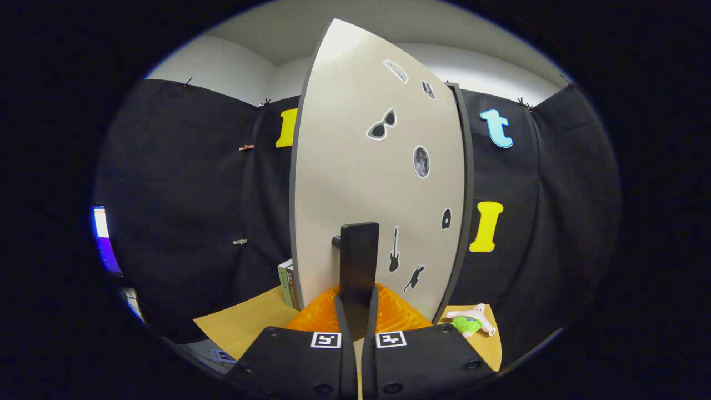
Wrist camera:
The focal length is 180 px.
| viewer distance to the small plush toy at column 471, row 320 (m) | 0.410 |
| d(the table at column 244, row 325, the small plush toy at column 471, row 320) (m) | 0.825 |
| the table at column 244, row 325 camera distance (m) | 0.438 |
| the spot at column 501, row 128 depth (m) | 0.594 |
